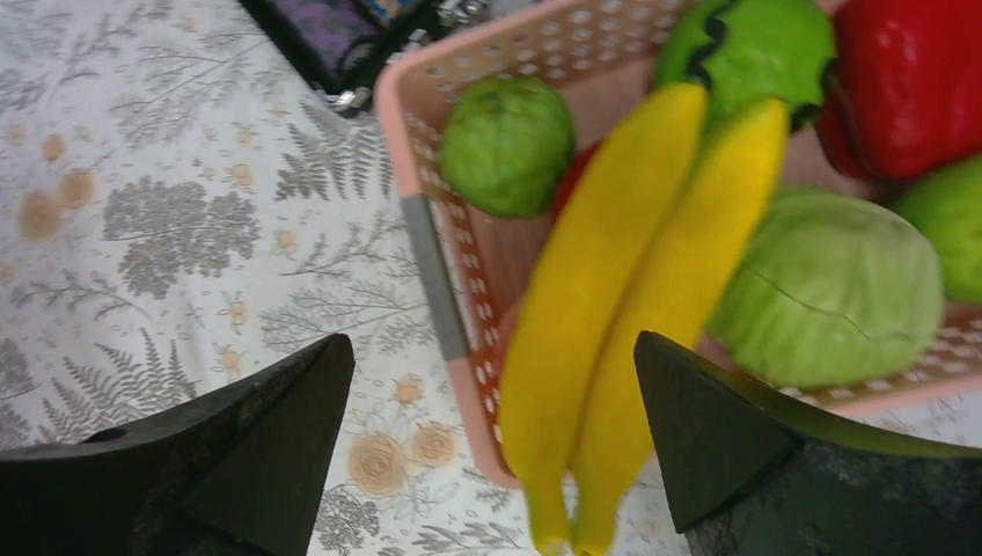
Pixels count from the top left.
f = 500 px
When the green fruit at [510, 132] is moved to the pink basket at [584, 43], is the motion up or down in the image?
Answer: up
which way from the pink basket at [584, 43] is the gripper in the image, left or right?
Answer: left
